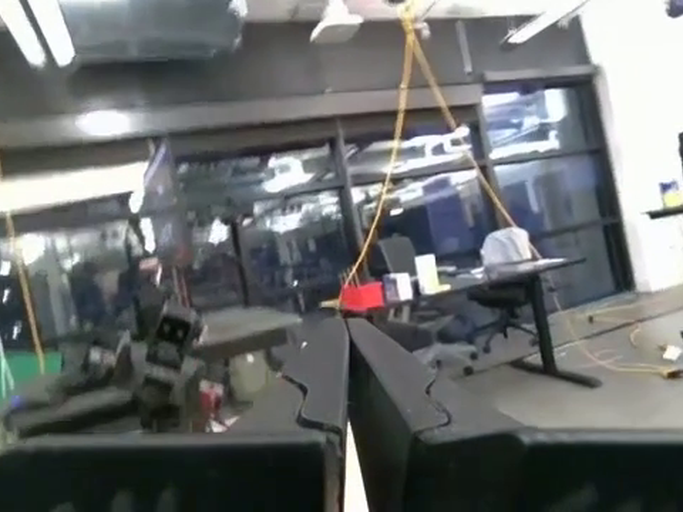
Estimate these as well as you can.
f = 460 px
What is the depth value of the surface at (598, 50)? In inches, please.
195in
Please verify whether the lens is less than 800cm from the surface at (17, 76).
yes
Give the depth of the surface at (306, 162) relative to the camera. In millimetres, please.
4051mm
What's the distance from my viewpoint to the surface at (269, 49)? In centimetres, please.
393cm
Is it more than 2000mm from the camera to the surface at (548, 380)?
yes
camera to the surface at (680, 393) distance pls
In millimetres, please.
2656mm
